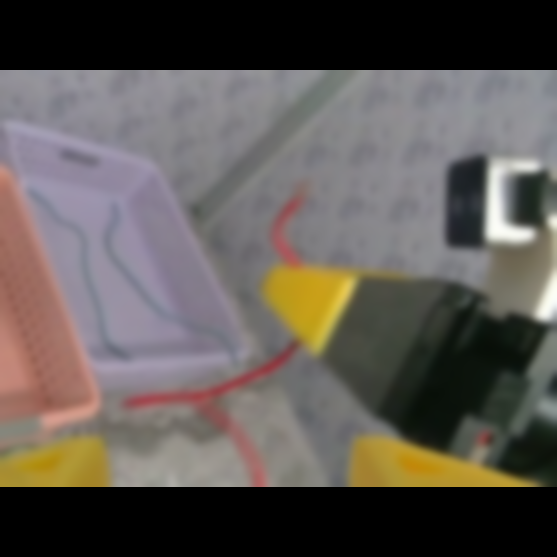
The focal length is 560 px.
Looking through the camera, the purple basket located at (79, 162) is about 727 millimeters away.
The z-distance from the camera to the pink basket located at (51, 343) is 515 millimeters.
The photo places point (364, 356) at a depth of 223 millimeters.
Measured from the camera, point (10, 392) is 505 millimeters away.
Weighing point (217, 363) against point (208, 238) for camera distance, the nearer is point (217, 363).
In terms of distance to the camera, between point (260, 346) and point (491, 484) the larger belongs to point (260, 346).
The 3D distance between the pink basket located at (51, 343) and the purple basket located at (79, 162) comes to 310 millimeters.
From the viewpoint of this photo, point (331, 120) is 925 millimeters away.
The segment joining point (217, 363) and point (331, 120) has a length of 484 millimeters.
